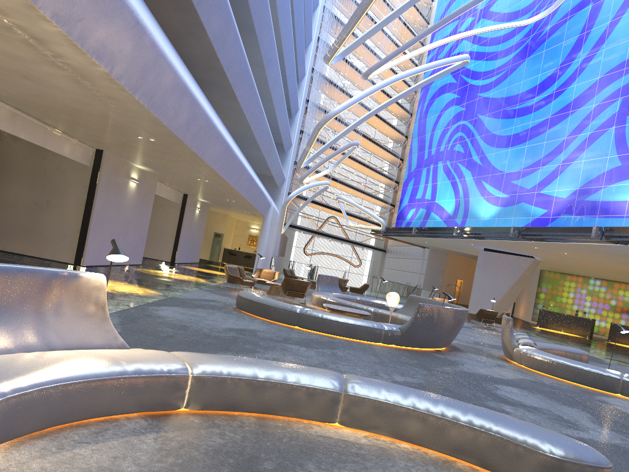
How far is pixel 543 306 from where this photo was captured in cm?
3297

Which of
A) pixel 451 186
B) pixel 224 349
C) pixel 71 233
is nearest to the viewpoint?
pixel 224 349

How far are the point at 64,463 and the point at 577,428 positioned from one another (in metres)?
5.96

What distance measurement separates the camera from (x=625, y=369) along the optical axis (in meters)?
16.0

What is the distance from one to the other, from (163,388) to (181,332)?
4.02m

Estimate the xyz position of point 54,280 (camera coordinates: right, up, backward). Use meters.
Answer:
(-2.03, -0.20, -4.26)

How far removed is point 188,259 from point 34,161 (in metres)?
13.8

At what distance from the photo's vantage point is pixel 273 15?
79.2ft

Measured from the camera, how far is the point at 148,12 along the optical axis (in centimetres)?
872

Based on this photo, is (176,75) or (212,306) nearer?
(176,75)

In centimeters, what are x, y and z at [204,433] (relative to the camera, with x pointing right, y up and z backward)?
(-83, -135, -410)

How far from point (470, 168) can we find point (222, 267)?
16090 millimetres

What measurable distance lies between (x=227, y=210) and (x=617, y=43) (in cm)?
2217

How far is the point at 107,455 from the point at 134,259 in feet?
58.3

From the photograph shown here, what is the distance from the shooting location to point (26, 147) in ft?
51.9

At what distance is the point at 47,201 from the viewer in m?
15.8

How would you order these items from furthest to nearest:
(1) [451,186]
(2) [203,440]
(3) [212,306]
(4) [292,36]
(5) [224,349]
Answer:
(1) [451,186] > (4) [292,36] > (3) [212,306] > (5) [224,349] > (2) [203,440]

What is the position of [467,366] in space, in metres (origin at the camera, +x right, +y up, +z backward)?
(2.90, -2.12, -10.29)

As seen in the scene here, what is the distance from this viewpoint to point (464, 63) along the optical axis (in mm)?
26719

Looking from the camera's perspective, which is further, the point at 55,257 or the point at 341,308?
the point at 55,257

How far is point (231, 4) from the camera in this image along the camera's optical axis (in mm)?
17936

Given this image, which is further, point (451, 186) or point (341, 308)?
point (451, 186)

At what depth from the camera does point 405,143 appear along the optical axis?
62.3 m
